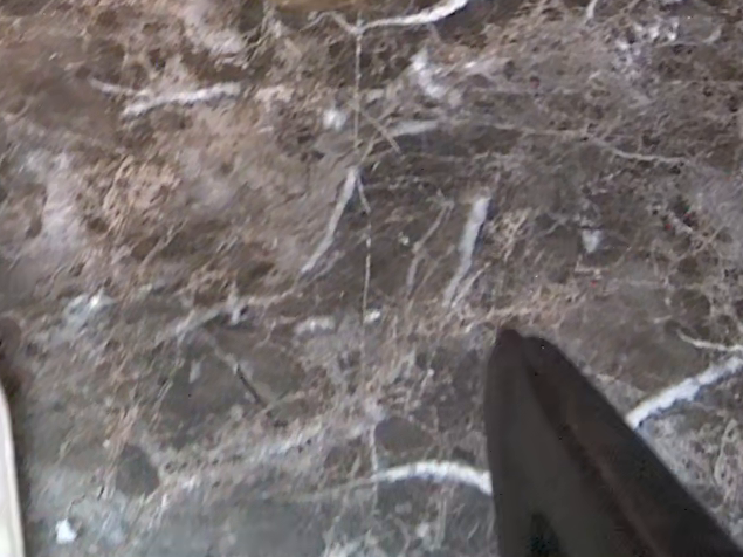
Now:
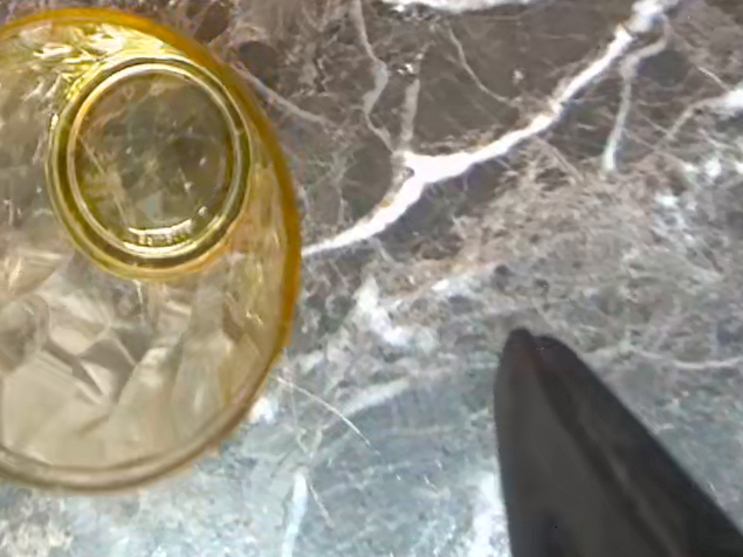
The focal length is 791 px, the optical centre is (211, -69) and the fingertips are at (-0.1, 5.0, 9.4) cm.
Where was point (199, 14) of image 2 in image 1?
out of view
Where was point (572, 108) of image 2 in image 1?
out of view
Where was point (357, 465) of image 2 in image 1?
[393, 172]
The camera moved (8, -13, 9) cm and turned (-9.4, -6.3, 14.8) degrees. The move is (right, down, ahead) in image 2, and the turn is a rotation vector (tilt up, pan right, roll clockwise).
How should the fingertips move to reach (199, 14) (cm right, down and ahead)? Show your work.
Match in image 1: out of view, so can't triangulate
Depth by eye ≈ 24.1 cm
Right of the camera = (x - centre x) * depth / focal length = (199 - 211) * 24.1 / 791 = -0.4 cm
Down from the camera = (y - centre y) * depth / focal length = (14 - (-69)) * 24.1 / 791 = 2.5 cm
From the fingertips = (right, down, depth) - fingertips = (-0.4, 2.5, 24.1) - (-0.1, 5.0, 9.4) = (-0.3, -2.5, 14.7) cm
Is that point where the fingertips would close? no
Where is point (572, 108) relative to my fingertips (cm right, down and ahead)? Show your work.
Match in image 1: out of view, so can't triangulate
Depth by eye ≈ 22.9 cm
Right of the camera ≈ 10.5 cm
Down from the camera ≈ 4.8 cm
From the fingertips = (right, down, depth) - fingertips = (10.5, 4.8, 22.9) - (-0.1, 5.0, 9.4) = (10.6, -0.2, 13.5) cm
Is that point where the fingertips would close? no
